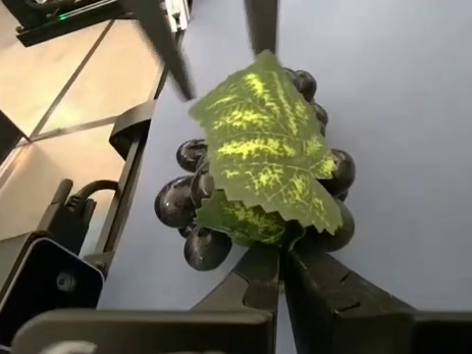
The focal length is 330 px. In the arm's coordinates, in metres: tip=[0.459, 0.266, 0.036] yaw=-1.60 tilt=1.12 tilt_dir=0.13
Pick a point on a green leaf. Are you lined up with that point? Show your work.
Green leaf: at (269, 143)
Going straight down, the gripper lands at: (277, 241)
Error right in the picture ≈ 0.008 m, after correcting for the viewing angle (in raw pixels, the point is left of the landing spot)
Error up in the picture ≈ 0.004 m
Picture right, in the arm's axes = (cos(yaw), sin(yaw)) = (cos(-1.60), sin(-1.60)) = (-0.029, -1.000)
Picture up, in the arm's axes = (-sin(yaw), cos(yaw)) = (1.000, -0.029)
Move = error right × picture right + error up × picture up = 0.008 × (-0.029, -1.000) + 0.004 × (1.000, -0.029) = (0.004, -0.008) m
New position = tip + move = (0.459, 0.266) + (0.004, -0.008) = (0.463, 0.258) m
Distance to move = √(0.004² + (-0.008)²) = 0.009 m
Lined up (within 0.02 m)? 0.009 < 0.02, so yes
